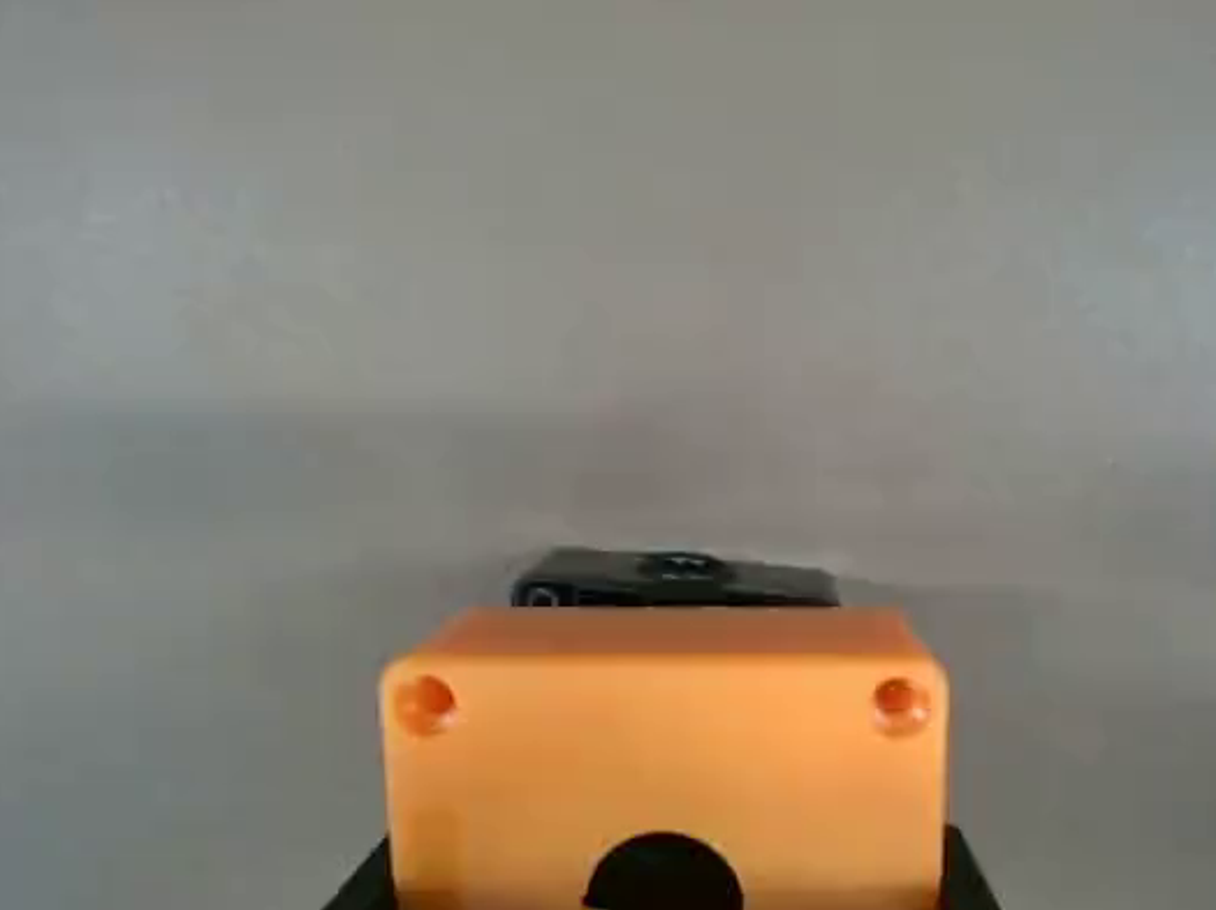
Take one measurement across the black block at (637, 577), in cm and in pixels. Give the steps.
Physical size ≈ 7.2 cm
Opposite edges: (519, 577), (832, 577)
Size in pixels = 832 - 519 = 313 px
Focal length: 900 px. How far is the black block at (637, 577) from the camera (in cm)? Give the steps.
Depth = focal length · physical size / size in pixels = 900 · 7.2 / 313 = 20.7 cm
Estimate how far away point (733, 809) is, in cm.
12.1
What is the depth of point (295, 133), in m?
0.200
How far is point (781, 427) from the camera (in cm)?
21.0
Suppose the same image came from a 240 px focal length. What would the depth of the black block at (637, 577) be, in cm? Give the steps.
Depth = focal length · physical size / size in pixels = 240 · 7.2 / 313 = 5.5 cm
